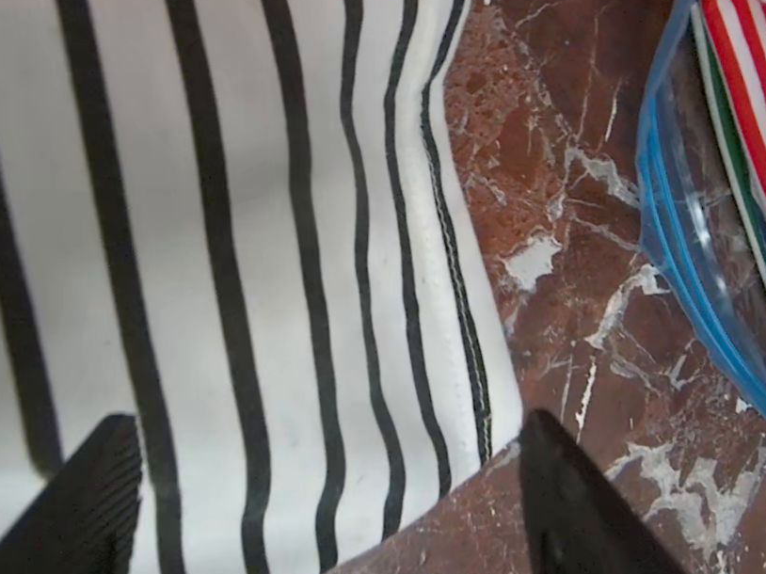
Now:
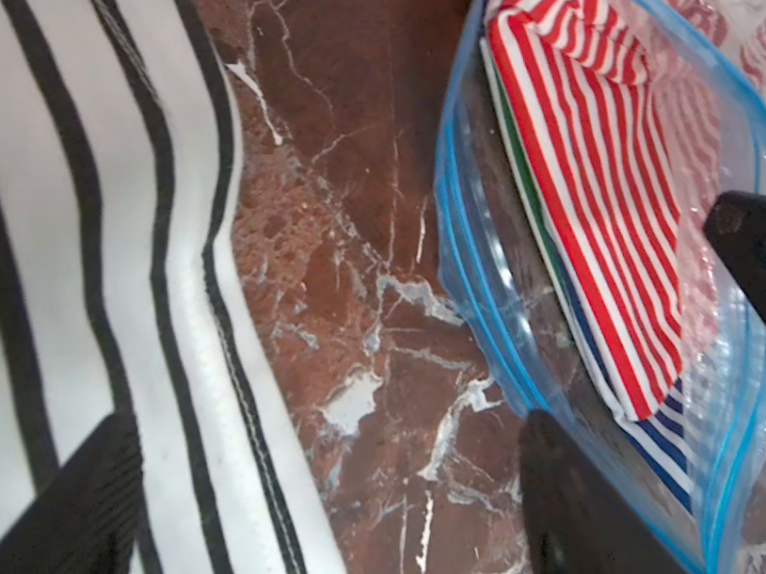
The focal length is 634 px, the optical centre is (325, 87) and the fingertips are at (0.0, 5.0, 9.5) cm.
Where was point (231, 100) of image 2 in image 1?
out of view
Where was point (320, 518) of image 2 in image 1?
[503, 352]
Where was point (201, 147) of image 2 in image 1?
out of view
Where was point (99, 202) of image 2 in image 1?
[359, 15]
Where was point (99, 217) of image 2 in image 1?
[357, 30]
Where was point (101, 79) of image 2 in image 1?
out of view
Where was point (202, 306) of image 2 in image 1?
[418, 139]
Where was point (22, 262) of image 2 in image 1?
[302, 54]
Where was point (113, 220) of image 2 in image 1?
[367, 36]
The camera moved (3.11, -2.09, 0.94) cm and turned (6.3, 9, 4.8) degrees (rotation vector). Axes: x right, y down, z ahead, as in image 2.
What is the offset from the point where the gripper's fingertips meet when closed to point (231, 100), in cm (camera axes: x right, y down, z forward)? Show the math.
Same point in image 1: out of view, so can't triangulate
Depth by eye ≈ 15.7 cm
Right of the camera = (x - centre x) * depth / focal length = (231 - 325) * 15.7 / 634 = -2.3 cm
Down from the camera = (y - centre y) * depth / focal length = (100 - 87) * 15.7 / 634 = 0.3 cm
From the fingertips = (right, down, depth) - fingertips = (-2.3, 0.3, 15.7) - (0.0, 5.0, 9.5) = (-2.3, -4.7, 6.2) cm
If I closed now, would that point be between the fingertips? no
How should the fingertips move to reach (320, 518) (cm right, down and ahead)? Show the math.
Same point in image 1: (503, 352)
Lens distortion: small
Without the rotation = (503, 352) rotated by (-6.3, -9, -4.8) degrees = (430, 415)
Parallax in x = 430 - 320 = 110 px
Pixels from centre = 430 - 325 = 105 px
Depth = (focal length * move right - pixels from centre * move ahead) / parallax = (634 * 3.11 - 105 * 0.94) / 110 = (1971.74 - 98.7) / 110 = 1873.04 / 110 = 17.0 cm
Right of the camera ≈ -0.1 cm
Down from the camera ≈ 10.8 cm
From the fingertips = (right, down, depth) - fingertips = (-0.1, 10.8, 17.0) - (0.0, 5.0, 9.5) = (-0.1, 5.8, 7.5) cm
If I closed now, would that point be between the fingertips? no
